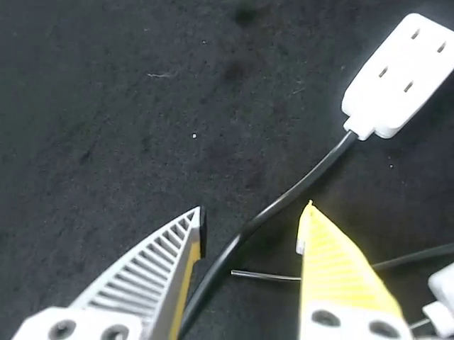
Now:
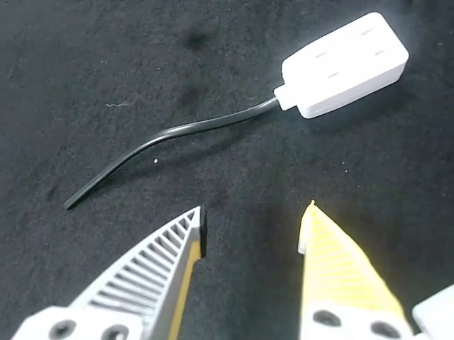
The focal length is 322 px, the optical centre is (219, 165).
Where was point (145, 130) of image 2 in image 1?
[185, 103]
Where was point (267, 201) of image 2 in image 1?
[306, 188]
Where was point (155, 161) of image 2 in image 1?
[194, 136]
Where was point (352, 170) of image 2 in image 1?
[399, 166]
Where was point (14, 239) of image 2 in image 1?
[44, 198]
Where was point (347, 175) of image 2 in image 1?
[393, 170]
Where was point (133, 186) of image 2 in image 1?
[169, 159]
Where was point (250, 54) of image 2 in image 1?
[302, 35]
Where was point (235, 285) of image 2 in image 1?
[265, 267]
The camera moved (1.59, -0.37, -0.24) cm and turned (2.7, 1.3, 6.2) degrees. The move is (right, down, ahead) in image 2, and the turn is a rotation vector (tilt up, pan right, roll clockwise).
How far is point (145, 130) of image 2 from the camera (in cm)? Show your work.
Match in image 1: (185, 103)
Lens distortion: small
With the camera's turn undone = (185, 103) rotated by (-2.7, -1.3, -6.2) degrees = (172, 123)
Parallax in x = 172 - 145 = 27 px
Pixels from centre = 172 - 219 = -47 px
Depth = (focal length * move right - pixels from centre * move ahead) / parallax = (322 * 1.59 - (-47) * (-0.24)) / 27 = (511.98 - 11.28) / 27 = 500.7 / 27 = 18.5 cm
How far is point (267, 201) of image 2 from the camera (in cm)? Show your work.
Match in image 1: (306, 188)
Lens distortion: small
With the camera's turn undone = (306, 188) rotated by (-2.7, -1.3, -6.2) degrees = (301, 194)
Parallax in x = 301 - 267 = 34 px
Pixels from centre = 301 - 219 = 82 px
Depth = (focal length * move right - pixels from centre * move ahead) / parallax = (322 * 1.59 - 82 * (-0.24)) / 34 = (511.98 - (-19.68)) / 34 = 531.66 / 34 = 15.6 cm
